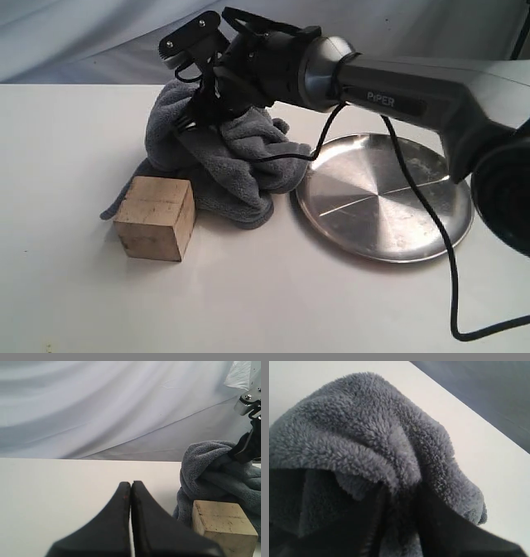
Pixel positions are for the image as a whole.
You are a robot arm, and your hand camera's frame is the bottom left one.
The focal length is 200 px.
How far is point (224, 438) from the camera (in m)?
0.805
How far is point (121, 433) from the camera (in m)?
0.749
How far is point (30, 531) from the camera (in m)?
0.296
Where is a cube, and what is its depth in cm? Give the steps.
Pixel: (222, 525)
Opposite edges: (193, 526), (256, 532)
Apparent size = sqrt((256 - 193)**2 + (532 - 526)**2) = 63 px
Real size ~ 6.6 cm
Distance from the camera = focal length * real size / apparent size = 200 * 6.6 / 63 = 21.0 cm
